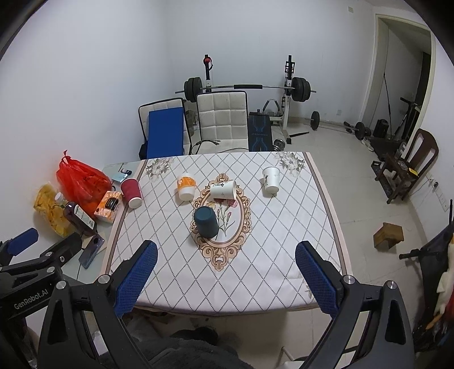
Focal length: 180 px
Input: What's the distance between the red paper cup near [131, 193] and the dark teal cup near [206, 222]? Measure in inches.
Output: About 14.4 inches
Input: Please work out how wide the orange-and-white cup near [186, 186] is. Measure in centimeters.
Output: About 7.3 centimeters
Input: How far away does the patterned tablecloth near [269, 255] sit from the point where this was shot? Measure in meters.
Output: About 0.520 meters
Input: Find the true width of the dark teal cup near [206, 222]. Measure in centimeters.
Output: About 6.8 centimeters
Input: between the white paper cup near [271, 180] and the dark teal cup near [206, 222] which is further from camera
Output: The white paper cup
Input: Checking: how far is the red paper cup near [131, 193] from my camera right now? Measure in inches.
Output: About 25.5 inches
